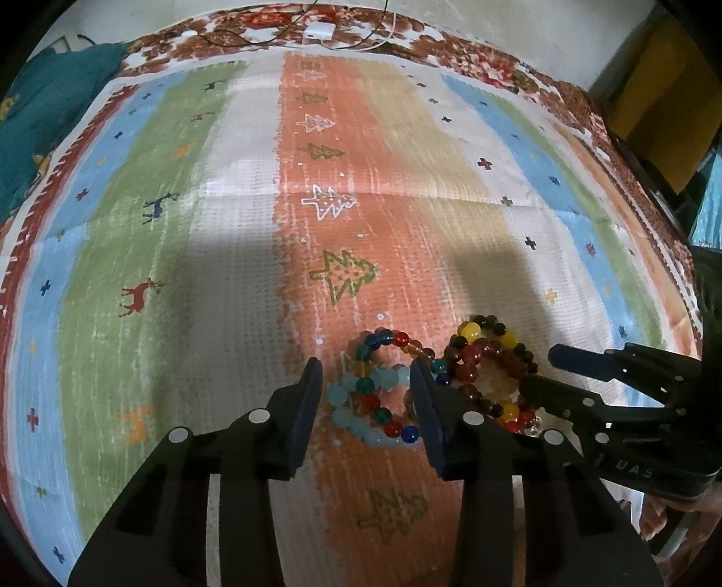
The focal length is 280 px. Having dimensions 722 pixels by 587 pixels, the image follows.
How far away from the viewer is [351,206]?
207 mm

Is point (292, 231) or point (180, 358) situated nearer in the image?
point (180, 358)

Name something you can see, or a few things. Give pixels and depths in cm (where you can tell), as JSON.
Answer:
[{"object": "striped cloth", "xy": [225, 225], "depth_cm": 17.5}, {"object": "pale blue bracelet", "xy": [344, 398]}, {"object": "multicolour bracelet", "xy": [387, 339]}]

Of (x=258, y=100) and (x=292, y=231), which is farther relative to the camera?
(x=258, y=100)

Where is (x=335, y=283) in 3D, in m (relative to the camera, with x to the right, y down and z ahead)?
(-0.019, -0.010, 0.174)

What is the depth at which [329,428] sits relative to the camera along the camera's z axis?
0.136 meters

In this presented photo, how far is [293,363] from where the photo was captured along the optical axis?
0.147 metres

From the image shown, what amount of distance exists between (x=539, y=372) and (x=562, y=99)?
1044 millimetres

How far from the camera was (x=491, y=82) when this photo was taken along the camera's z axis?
51.0 centimetres

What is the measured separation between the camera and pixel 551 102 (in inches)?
23.04

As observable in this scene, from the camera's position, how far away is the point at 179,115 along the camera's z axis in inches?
8.98

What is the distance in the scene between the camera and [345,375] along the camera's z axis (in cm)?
15.0

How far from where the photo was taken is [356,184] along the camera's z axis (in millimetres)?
219

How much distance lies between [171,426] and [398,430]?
0.411ft

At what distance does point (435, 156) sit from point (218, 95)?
0.967 ft

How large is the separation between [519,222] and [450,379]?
0.631ft

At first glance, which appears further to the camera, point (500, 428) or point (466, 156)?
point (466, 156)

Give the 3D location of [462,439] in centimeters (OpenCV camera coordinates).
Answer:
(2.8, 4.1, 7.1)
